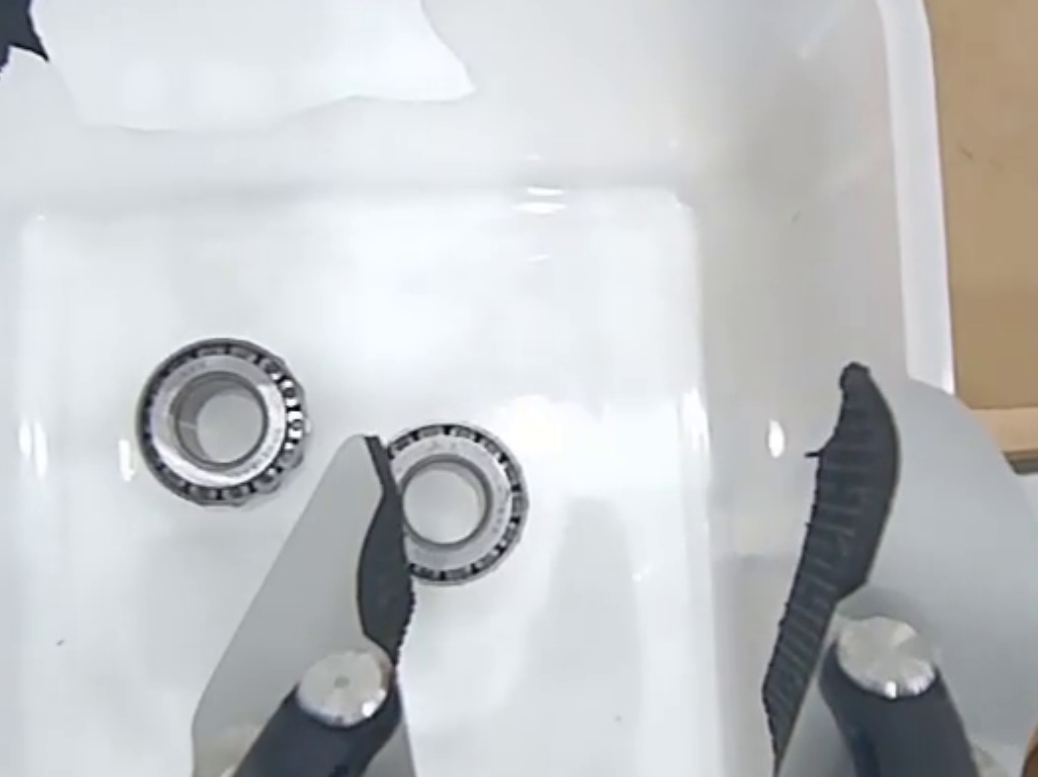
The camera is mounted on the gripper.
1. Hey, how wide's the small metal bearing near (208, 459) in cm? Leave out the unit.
3.7
